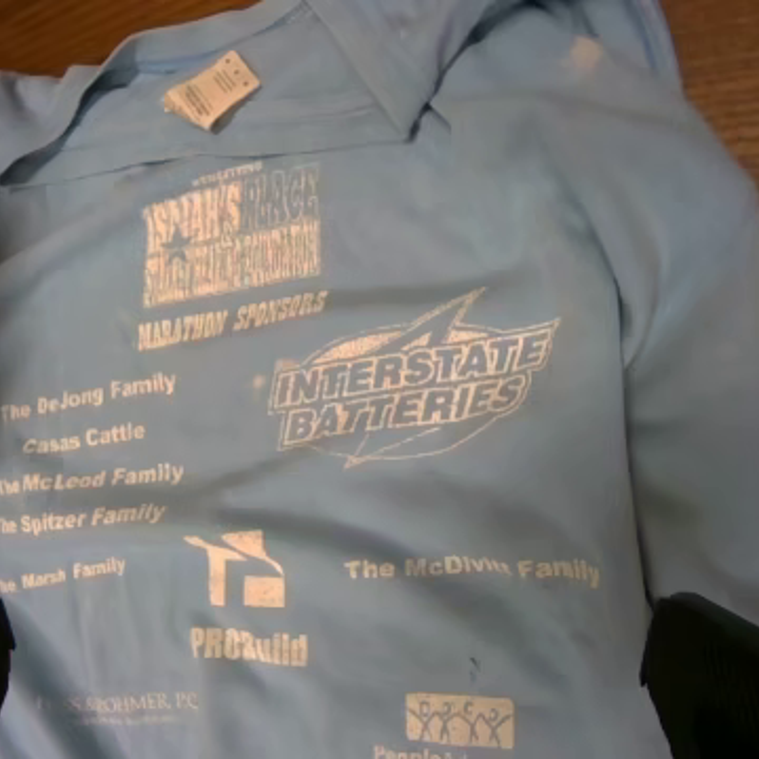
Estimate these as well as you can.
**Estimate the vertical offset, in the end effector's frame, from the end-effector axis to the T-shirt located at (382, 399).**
down 4.5 cm

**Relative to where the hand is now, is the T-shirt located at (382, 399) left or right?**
right

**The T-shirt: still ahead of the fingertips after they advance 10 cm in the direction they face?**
yes

